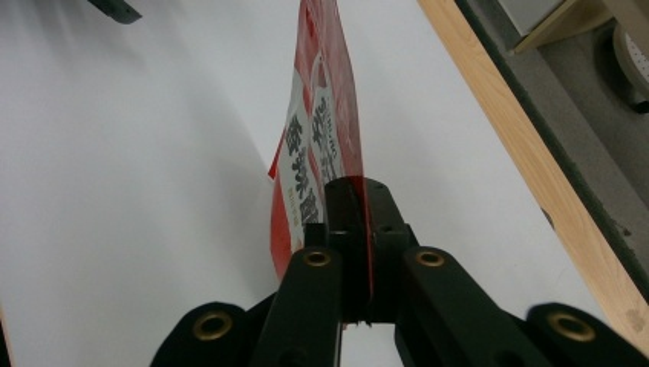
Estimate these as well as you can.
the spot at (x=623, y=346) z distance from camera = 5.2 centimetres
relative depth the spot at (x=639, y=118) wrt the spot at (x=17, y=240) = 117.5 centimetres
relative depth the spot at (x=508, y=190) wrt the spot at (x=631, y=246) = -81.3 centimetres
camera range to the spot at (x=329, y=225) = 8.5 centimetres
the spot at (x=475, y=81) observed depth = 44.6 centimetres
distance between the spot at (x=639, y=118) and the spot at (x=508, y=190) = 158.3 centimetres
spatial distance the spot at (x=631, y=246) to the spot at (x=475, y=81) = 122.8 centimetres
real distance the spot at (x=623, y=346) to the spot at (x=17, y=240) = 34.5 centimetres
